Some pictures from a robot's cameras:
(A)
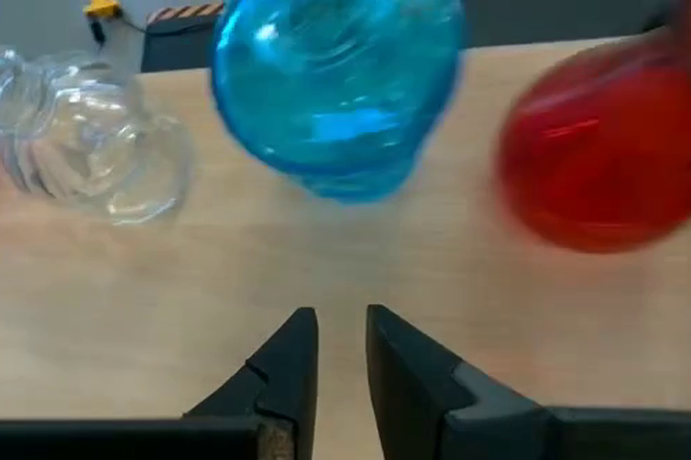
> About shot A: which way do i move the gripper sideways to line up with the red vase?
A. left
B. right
B
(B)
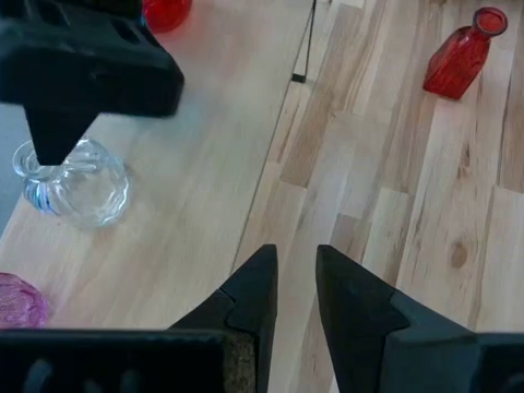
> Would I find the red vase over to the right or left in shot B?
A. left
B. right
B
